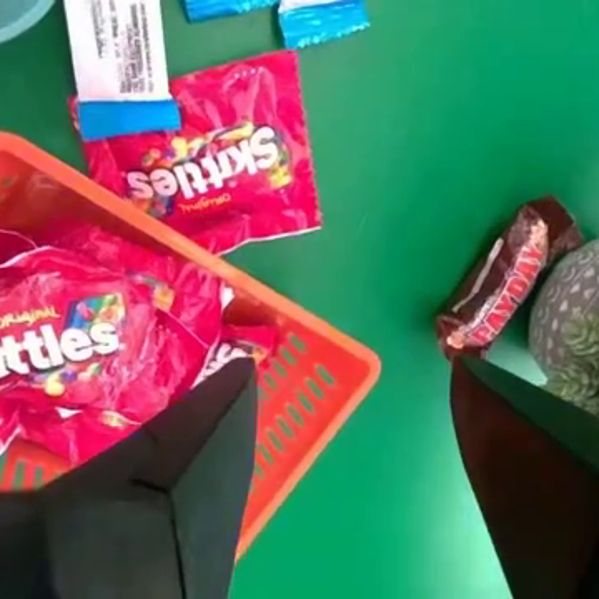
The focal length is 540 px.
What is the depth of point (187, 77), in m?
0.190
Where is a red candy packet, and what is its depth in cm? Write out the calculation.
Location: (218, 175)
Edge pixels: (183, 77), (226, 249)
Size in the image = √((226 − 183)² + (249 − 77)²) = 177 px
Actual size ≈ 6.8 cm
Depth = focal length × actual size / size in the image = 540 × 6.8 / 177 = 20.7 cm
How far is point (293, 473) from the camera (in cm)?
21.3
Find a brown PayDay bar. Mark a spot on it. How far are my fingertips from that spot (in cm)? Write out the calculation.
Where the fingertips would meet: pixel (350, 391), depth ≈ 10.9 cm
Brown PayDay bar: pixel (543, 235), depth ≈ 26.4 cm
Ahead = object depth − fingertip depth = 26.4 − 10.9 = 15.5 cm
Right of the fingertips ≈ 10.9 cm
Down from the fingertips ≈ -4.9 cm
Total distance = √(ahead² + right² + down²) = √(15.5² + 10.9² + (-4.9)²) = 19.6 cm
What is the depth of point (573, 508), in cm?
6.7
